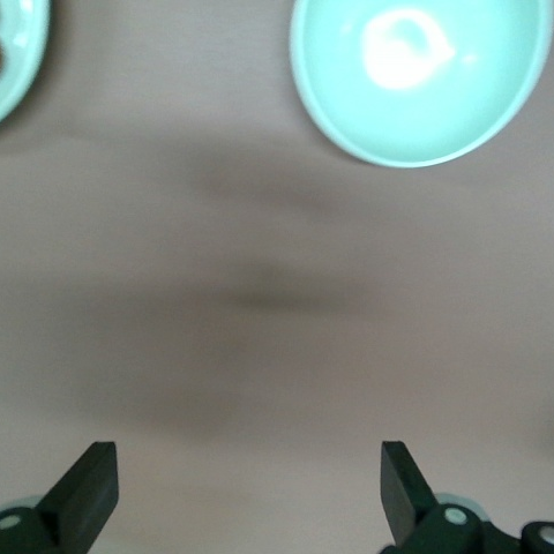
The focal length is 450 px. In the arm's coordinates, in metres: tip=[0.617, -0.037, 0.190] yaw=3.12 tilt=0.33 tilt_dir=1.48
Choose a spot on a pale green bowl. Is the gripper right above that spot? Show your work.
Pale green bowl: pixel (409, 83)
Where the gripper would land: (269, 259)
Gap right in the image: about 0.092 m
Gap up in the image: about 0.123 m
Image right, in the arm's axes = (cos(yaw), sin(yaw)) = (cos(3.12), sin(3.12)) = (-1.000, 0.022)
Image up, in the arm's axes = (-sin(yaw), cos(yaw)) = (-0.022, -1.000)
Move = gap right * image right + gap up * image up = 0.092 * (-1.000, 0.022) + 0.123 * (-0.022, -1.000) = (-0.095, -0.121) m
New position = tip + move = (0.617, -0.037) + (-0.095, -0.121) = (0.522, -0.158) m
Length of the move = sqrt((-0.095)^2 + (-0.121)^2) = 0.154 m
Lined up (within 0.02 m)? 0.154 >= 0.02, so no
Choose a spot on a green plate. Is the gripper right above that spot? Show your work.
Green plate: pixel (19, 28)
Where the gripper would land: (269, 259)
Gap right in the image: about -0.153 m
Gap up in the image: about 0.160 m
Image right, in the arm's axes = (cos(yaw), sin(yaw)) = (cos(3.12), sin(3.12)) = (-1.000, 0.022)
Image up, in the arm's axes = (-sin(yaw), cos(yaw)) = (-0.022, -1.000)
Move = gap right * image right + gap up * image up = -0.153 * (-1.000, 0.022) + 0.160 * (-0.022, -1.000) = (0.149, -0.163) m
New position = tip + move = (0.617, -0.037) + (0.149, -0.163) = (0.766, -0.200) m
Length of the move = sqrt(0.149^2 + (-0.163)^2) = 0.221 m
Lined up (within 0.02 m)? 0.221 >= 0.02, so no
